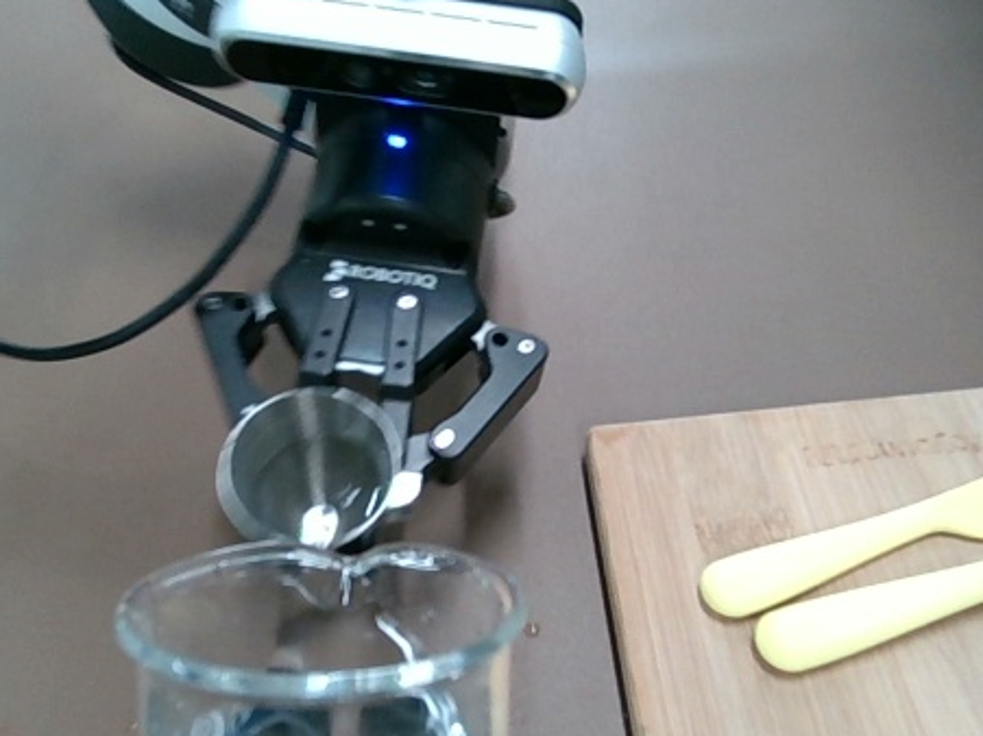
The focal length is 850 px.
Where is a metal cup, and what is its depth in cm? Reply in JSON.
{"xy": [312, 458], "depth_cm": 25.6}
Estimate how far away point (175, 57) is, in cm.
31.2
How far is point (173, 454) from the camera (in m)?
0.407
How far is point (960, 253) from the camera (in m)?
0.416
